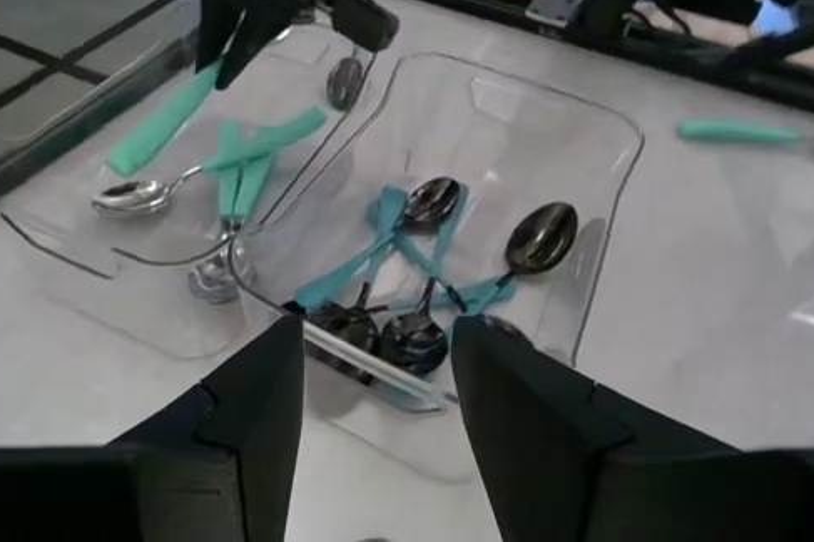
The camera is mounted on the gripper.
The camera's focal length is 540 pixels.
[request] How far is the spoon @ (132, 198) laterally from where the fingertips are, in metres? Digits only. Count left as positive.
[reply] +0.156
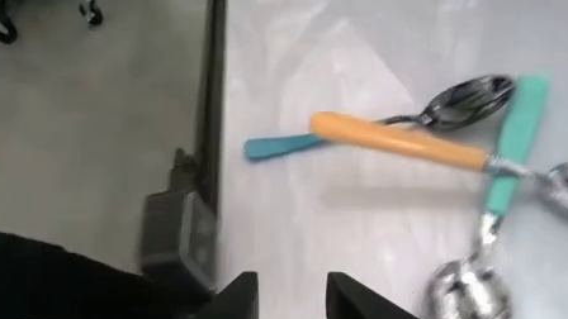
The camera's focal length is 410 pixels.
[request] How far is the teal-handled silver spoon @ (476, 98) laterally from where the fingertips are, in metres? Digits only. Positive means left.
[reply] -0.127
